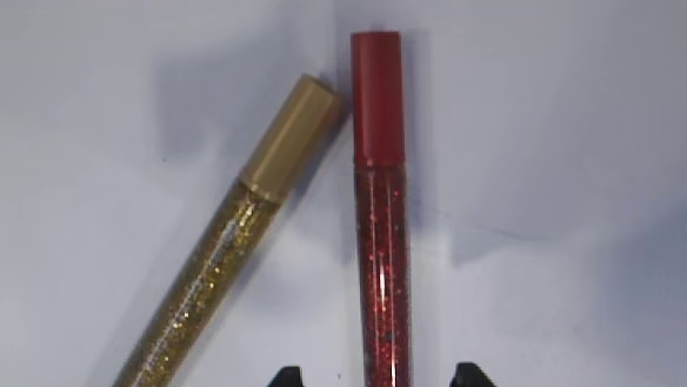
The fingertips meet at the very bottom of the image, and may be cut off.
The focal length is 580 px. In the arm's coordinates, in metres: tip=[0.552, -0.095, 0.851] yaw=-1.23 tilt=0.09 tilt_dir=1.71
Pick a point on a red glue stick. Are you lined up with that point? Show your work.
Red glue stick: at (384, 272)
Going straight down, the gripper lands at: (385, 288)
Offset right in the picture ≈ -0.001 m
Offset up in the picture ≈ 0.004 m
Picture right, in the arm's axes = (cos(yaw), sin(yaw)) = (cos(-1.23), sin(-1.23)) = (0.334, -0.942)
Picture up, in the arm's axes = (-sin(yaw), cos(yaw)) = (0.942, 0.334)
Move = offset right * picture right + offset up * picture up = -0.001 * (0.334, -0.942) + 0.004 * (0.942, 0.334) = (0.003, 0.002) m
Target = tip + move = (0.552, -0.095) + (0.003, 0.002) = (0.555, -0.093) m
Distance to move = sqrt(0.003^2 + 0.002^2) = 0.004 m
Lined up (within 0.02 m)? 0.004 < 0.02, so yes
